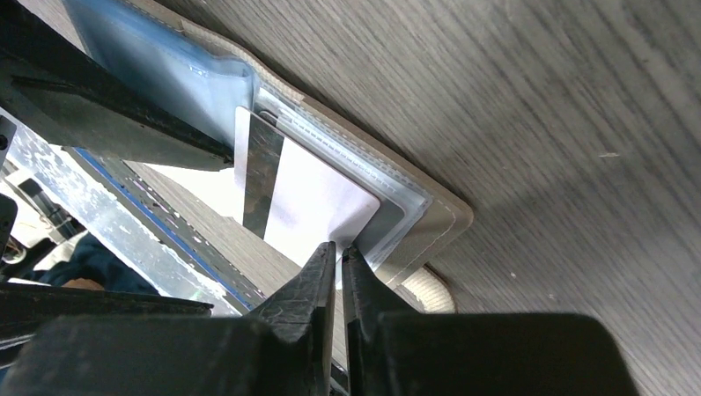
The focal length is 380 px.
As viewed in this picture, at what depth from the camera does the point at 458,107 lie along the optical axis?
86 millimetres

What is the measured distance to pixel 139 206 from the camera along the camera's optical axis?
32.8 centimetres

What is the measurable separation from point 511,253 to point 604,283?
23 millimetres

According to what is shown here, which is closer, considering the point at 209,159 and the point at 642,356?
the point at 642,356

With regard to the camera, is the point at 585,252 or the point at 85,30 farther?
the point at 85,30

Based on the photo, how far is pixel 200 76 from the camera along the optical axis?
0.116 m

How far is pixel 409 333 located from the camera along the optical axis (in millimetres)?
34

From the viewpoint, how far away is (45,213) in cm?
74.6

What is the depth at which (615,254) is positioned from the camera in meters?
0.088

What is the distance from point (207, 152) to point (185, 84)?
2.7cm

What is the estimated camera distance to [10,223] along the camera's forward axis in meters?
0.142

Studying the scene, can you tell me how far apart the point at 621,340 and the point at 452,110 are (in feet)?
0.271

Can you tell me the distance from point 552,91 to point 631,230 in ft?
0.119

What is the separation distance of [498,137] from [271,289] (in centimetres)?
22.6

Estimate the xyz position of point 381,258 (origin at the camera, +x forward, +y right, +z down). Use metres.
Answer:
(0.140, 0.011, 0.022)

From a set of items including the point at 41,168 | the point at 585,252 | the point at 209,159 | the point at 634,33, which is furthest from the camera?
the point at 41,168

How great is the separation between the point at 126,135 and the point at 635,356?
0.580 ft

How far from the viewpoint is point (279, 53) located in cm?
10.7

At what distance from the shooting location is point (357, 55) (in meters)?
0.092

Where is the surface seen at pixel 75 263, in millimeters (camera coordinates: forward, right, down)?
(995, -735, 175)

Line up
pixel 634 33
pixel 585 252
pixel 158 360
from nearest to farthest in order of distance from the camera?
1. pixel 158 360
2. pixel 634 33
3. pixel 585 252

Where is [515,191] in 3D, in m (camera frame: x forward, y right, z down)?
(0.092, 0.040, -0.002)

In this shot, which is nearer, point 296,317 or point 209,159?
point 296,317
